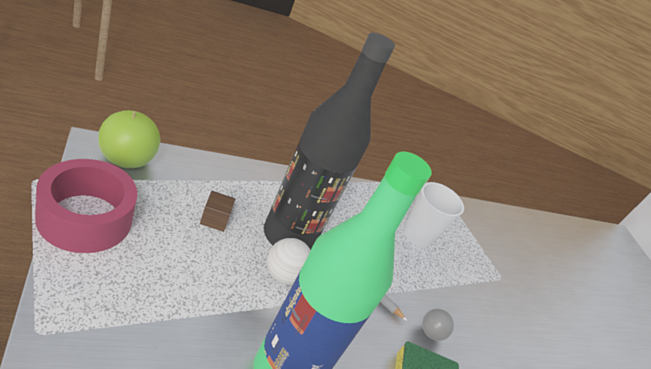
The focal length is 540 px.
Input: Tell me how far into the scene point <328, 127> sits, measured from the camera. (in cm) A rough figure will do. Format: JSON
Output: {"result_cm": 59}
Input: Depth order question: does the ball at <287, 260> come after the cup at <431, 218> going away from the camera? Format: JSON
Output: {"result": false}
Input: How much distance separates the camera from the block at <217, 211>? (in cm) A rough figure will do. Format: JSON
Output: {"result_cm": 67}
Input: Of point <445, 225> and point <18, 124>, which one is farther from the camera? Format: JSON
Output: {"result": "point <18, 124>"}
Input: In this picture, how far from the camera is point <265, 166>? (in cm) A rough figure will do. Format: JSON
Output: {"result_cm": 82}
